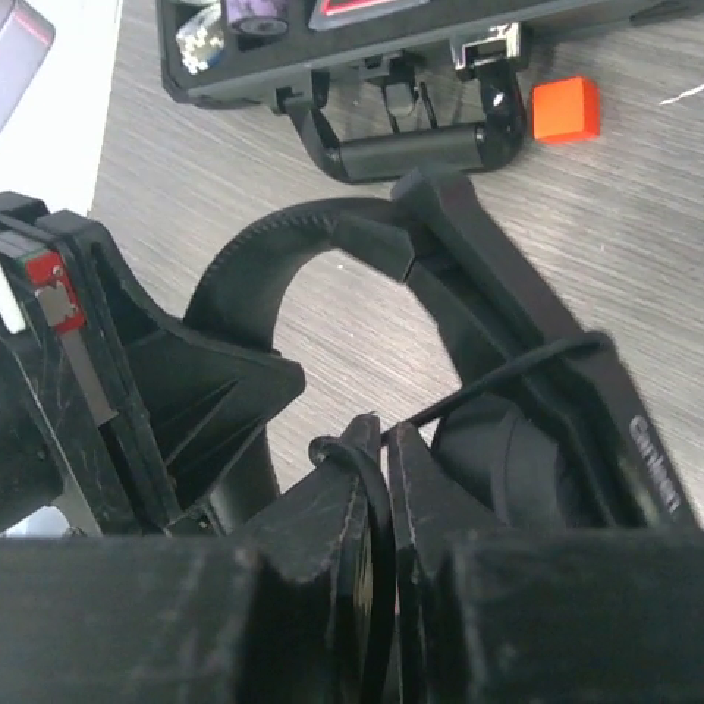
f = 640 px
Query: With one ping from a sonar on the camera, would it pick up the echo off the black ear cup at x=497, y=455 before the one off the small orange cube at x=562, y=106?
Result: Yes.
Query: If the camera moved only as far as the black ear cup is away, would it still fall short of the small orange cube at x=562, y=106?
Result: Yes.
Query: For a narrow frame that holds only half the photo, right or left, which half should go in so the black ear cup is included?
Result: Right.
